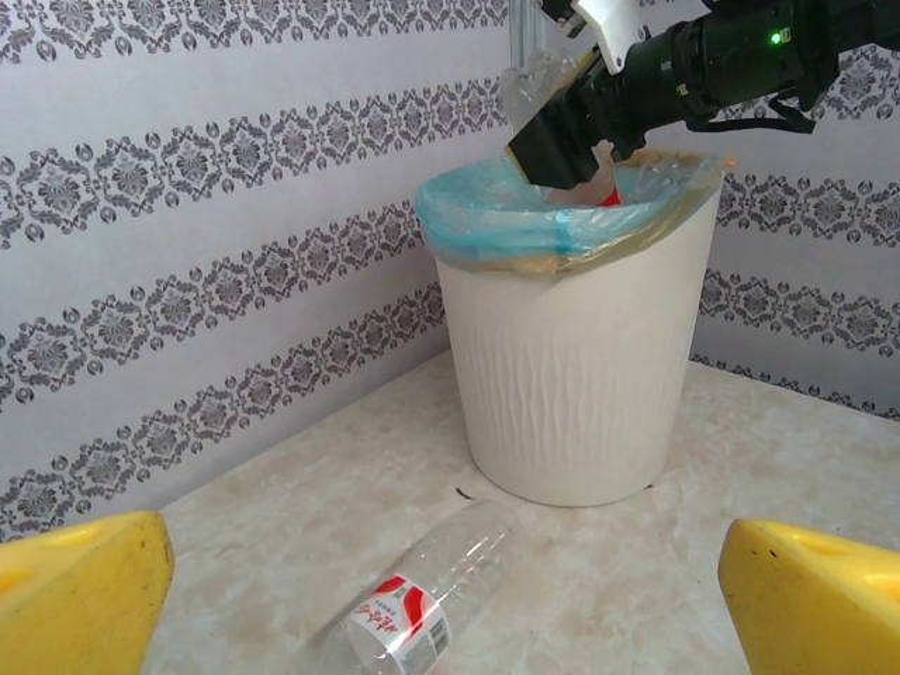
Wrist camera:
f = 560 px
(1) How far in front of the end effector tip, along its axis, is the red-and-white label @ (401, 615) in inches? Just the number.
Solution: 7.6
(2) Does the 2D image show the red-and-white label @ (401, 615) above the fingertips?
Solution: no
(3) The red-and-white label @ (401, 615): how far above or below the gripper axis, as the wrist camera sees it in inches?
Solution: down: 10.6
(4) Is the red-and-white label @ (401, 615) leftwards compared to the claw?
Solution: yes
